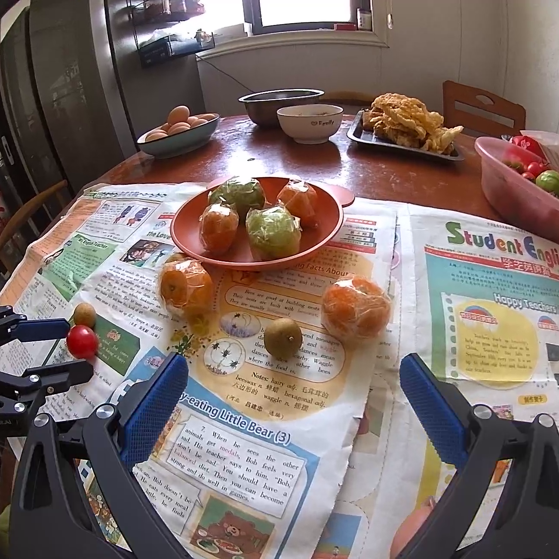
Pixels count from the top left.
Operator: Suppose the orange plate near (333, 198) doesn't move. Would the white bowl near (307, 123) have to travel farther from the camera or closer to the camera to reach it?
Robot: closer
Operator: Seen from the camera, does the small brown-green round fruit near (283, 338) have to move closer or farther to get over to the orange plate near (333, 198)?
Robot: farther
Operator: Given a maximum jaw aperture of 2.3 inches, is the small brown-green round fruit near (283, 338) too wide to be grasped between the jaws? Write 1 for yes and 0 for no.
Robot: 0
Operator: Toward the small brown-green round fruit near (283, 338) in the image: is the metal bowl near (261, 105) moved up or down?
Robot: down
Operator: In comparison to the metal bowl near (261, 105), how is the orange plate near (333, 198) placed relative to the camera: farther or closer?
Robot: closer
